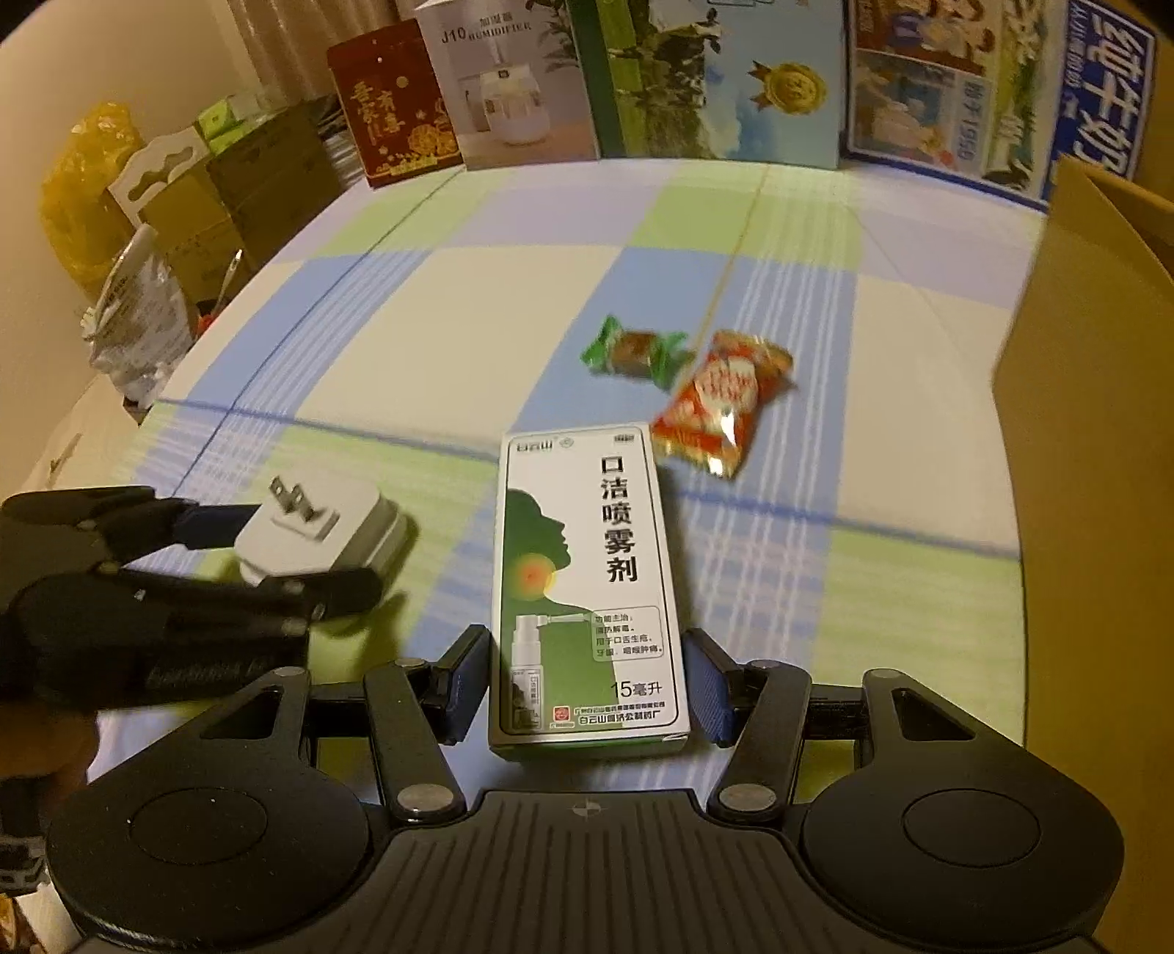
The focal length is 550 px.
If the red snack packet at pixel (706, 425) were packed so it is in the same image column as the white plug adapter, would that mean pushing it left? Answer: yes
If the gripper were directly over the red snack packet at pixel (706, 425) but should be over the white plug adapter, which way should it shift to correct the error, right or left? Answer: left
